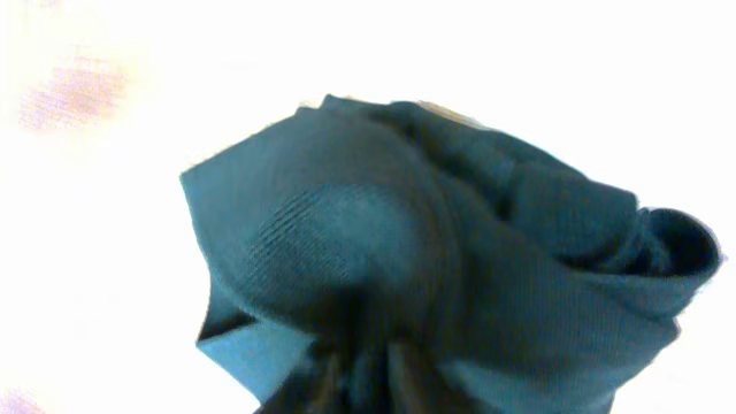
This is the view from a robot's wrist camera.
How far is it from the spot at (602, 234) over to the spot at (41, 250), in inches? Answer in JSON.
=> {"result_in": 14.7}
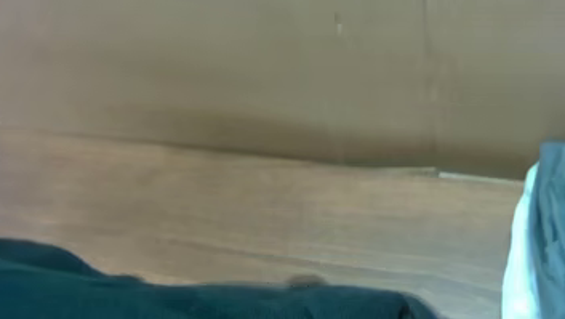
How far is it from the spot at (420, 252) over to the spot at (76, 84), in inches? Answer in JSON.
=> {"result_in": 22.5}
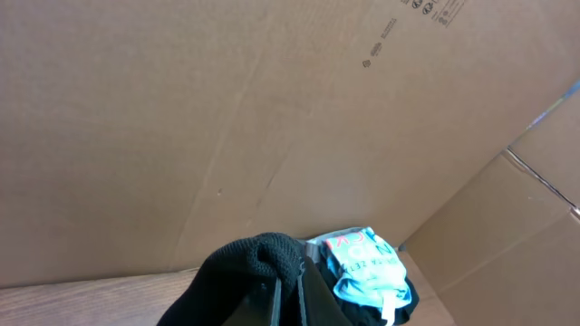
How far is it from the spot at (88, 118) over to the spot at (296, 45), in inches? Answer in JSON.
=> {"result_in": 10.6}
